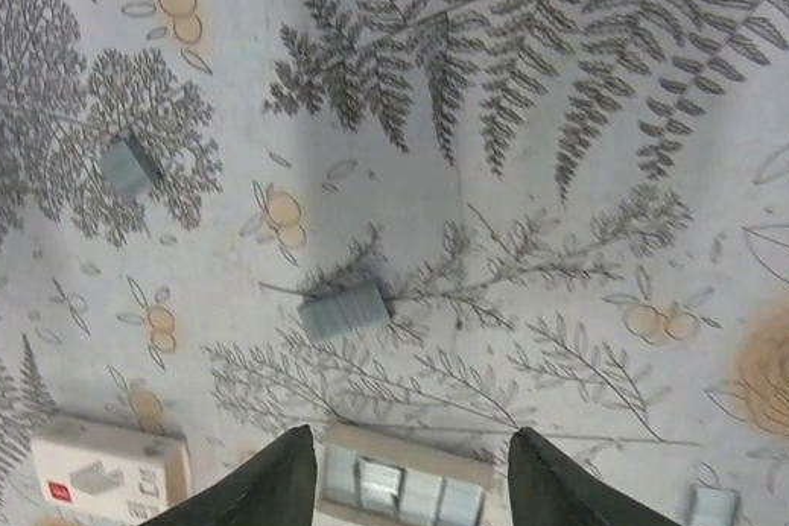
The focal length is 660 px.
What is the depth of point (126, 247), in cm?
20.7
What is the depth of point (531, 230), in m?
0.18
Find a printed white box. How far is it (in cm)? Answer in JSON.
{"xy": [114, 473], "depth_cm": 23.1}
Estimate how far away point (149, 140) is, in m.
0.19
